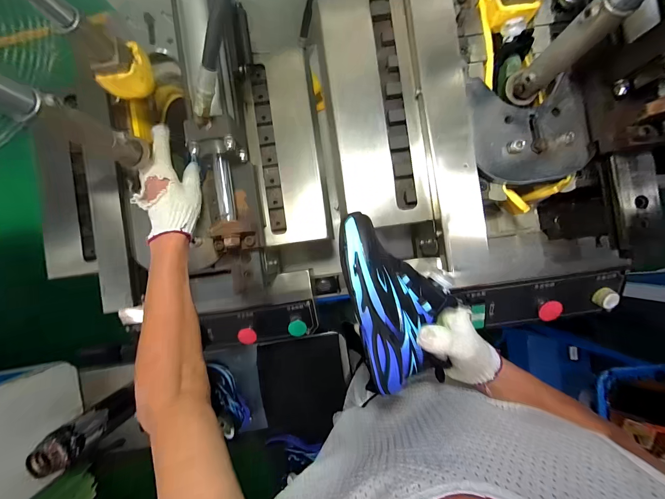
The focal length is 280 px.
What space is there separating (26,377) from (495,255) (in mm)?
1101

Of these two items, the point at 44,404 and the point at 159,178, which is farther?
the point at 44,404

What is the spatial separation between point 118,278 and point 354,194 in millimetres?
439

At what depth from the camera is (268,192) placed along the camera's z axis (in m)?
0.520

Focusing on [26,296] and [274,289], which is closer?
[274,289]

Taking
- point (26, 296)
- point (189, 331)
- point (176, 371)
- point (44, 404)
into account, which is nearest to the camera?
point (176, 371)

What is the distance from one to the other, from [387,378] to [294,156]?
39.6 cm

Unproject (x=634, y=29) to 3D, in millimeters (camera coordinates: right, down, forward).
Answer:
(352, -256, 325)

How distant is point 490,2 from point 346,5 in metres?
0.207

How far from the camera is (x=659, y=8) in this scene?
11.87 inches

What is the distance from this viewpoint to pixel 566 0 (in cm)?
39.7

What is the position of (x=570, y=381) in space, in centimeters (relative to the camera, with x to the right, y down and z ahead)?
(99.1, 54.7, 116.1)

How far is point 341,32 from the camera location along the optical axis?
400mm

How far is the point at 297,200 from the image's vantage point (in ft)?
1.699

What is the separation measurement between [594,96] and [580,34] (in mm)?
129

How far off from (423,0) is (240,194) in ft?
1.271

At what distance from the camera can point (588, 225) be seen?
455 millimetres

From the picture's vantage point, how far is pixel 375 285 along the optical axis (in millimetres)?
279

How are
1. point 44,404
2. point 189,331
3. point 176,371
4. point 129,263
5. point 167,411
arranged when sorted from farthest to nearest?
point 44,404
point 129,263
point 189,331
point 176,371
point 167,411

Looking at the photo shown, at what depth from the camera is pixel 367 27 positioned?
403 millimetres

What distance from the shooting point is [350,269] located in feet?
0.895

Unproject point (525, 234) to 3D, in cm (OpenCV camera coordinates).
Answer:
(33.8, -2.6, 48.8)

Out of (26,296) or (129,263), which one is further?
(26,296)
